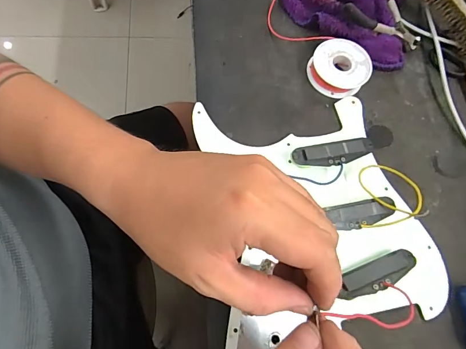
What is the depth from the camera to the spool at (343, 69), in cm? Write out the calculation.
Edges: (306, 68), (372, 68)
Physical size across the line of sight ≈ 7.3 cm
Apparent size = 372 − 306 = 66 px
Focal length ≈ 350 px
Depth = focal length × physical size / apparent size = 350 × 7.3 / 66 = 38.7 cm
